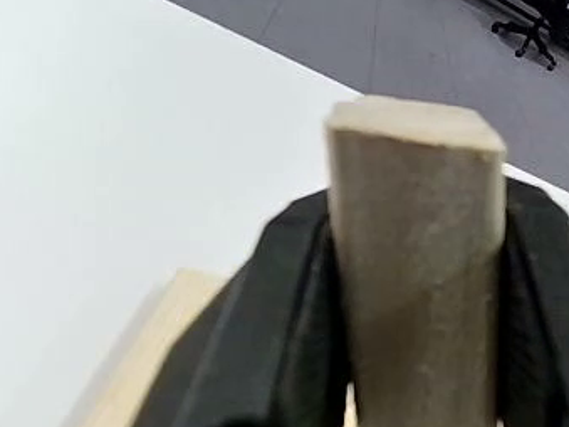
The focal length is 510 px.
Is the spot at pixel (34, 417) located more distant from the camera compared to the spot at pixel (398, 138)? Yes or no? yes
please estimate depth for the spot at pixel (410, 123)
[cm] Number only. 6.4
is the spot at pixel (412, 353) further away than 4.2 centimeters from cam
Yes or no? yes
For this image, determine the depth of the spot at pixel (296, 214). [cm] Number only. 7.6
What is the distance between the camera and the spot at pixel (341, 237) (cm)? Number only. 7.0
How far away from the viewer does the spot at pixel (331, 195) sit (cm)? Number only. 6.9
how far is the spot at pixel (410, 123) from the spot at pixel (296, 214) in real life
[cm] Number only. 2.2
